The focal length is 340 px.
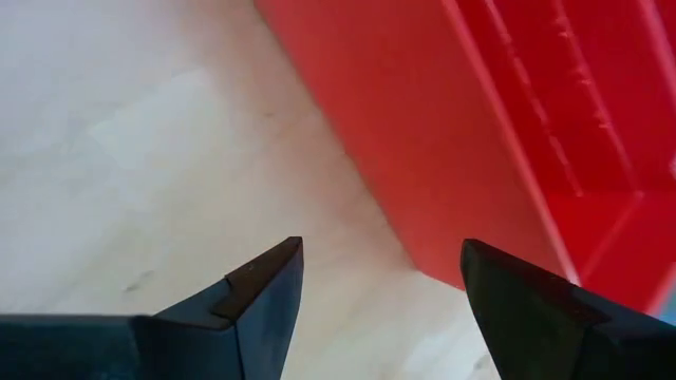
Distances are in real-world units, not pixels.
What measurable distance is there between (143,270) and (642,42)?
255 millimetres

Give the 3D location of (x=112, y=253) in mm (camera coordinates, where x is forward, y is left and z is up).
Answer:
(139, 93, -25)

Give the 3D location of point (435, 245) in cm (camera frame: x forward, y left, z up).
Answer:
(17.8, -4.9, -2.7)

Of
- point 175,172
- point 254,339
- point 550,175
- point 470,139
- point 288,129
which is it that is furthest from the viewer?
point 550,175

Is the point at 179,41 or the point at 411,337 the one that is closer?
the point at 179,41

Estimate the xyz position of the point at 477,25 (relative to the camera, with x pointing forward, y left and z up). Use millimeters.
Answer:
(211, -85, 105)

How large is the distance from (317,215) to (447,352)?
12.6cm

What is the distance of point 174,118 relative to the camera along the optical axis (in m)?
0.150

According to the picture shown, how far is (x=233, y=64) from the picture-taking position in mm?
162

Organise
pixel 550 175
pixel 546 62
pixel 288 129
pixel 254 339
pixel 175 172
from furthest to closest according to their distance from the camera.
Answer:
pixel 550 175 > pixel 546 62 > pixel 288 129 > pixel 175 172 > pixel 254 339

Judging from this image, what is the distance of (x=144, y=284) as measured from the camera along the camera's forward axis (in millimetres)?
143

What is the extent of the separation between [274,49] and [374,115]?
0.064m

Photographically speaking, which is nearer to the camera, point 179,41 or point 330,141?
point 179,41

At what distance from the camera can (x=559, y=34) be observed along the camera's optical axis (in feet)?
0.615

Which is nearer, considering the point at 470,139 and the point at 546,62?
the point at 470,139

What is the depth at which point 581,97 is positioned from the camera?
195 mm

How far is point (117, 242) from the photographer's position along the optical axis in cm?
14.0

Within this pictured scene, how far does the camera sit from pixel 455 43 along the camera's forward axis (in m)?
0.104

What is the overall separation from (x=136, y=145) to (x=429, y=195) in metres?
0.130

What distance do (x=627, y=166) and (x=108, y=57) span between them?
27.4 centimetres

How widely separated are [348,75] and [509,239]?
0.096m

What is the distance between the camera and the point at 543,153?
22.4cm

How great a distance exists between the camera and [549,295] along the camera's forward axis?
0.218ft
